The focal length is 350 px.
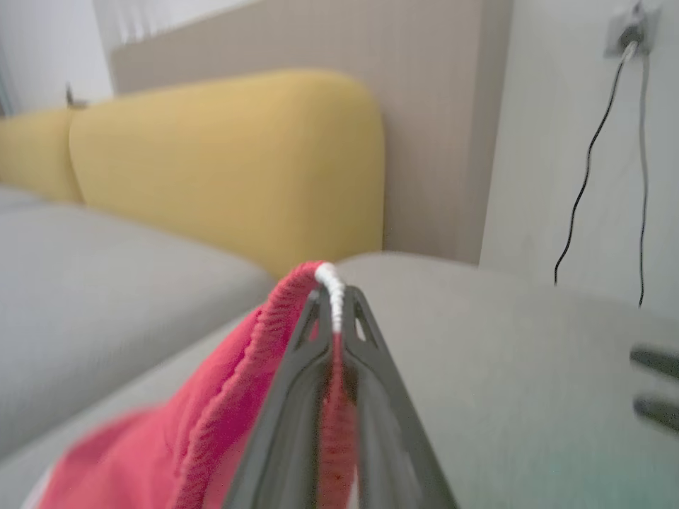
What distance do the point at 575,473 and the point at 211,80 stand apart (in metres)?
1.28

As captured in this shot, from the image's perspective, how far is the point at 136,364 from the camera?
1.452 ft

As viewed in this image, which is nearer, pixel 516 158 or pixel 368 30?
pixel 368 30

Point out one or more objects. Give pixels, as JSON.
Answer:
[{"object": "garment", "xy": [214, 423]}]

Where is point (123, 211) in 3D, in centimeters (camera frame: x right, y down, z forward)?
(-68.1, -13.5, 107.8)

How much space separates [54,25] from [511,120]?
6.739ft

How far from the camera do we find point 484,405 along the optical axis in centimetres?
27.1

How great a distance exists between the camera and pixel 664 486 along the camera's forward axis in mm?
212

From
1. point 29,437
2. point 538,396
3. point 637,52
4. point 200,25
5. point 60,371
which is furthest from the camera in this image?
point 200,25

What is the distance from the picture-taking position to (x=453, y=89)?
72.3 centimetres

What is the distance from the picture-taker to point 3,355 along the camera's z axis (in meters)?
0.39

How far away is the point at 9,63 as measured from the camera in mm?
2103

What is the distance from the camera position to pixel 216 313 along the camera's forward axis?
1.774 feet

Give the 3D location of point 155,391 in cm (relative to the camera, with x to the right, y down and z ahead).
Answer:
(-17.0, 12.7, 30.9)

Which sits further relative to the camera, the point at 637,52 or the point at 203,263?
the point at 637,52

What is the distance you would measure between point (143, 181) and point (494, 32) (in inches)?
36.50

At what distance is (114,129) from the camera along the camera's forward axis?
0.98 metres

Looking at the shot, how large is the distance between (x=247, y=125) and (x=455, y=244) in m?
0.53
